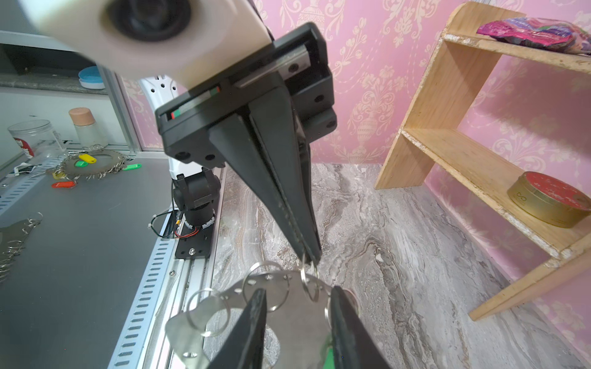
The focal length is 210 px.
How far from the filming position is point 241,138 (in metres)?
0.102

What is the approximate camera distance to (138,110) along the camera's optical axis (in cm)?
64.1

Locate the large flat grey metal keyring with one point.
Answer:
(295, 311)

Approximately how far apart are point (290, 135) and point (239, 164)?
0.028 metres

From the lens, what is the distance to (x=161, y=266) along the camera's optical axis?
42.6 centimetres

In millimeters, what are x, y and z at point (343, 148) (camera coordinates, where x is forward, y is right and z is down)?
(856, 191, -119)

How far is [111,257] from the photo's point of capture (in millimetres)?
425

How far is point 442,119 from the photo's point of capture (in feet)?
1.959

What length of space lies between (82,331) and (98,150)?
1.786ft

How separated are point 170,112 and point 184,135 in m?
0.019

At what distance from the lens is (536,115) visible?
0.492 meters

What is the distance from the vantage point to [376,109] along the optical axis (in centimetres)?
77.5

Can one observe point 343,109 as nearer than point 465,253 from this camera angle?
No

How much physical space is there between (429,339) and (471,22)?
0.616m

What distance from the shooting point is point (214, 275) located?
0.429m

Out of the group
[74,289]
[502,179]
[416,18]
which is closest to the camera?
[74,289]

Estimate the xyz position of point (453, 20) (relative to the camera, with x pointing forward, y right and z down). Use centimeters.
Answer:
(43.9, 33.1, -31.6)

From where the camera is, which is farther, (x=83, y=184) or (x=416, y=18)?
(x=416, y=18)
